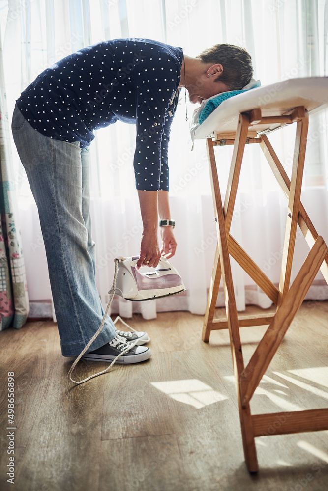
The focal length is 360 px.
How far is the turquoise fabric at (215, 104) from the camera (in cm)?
91.9
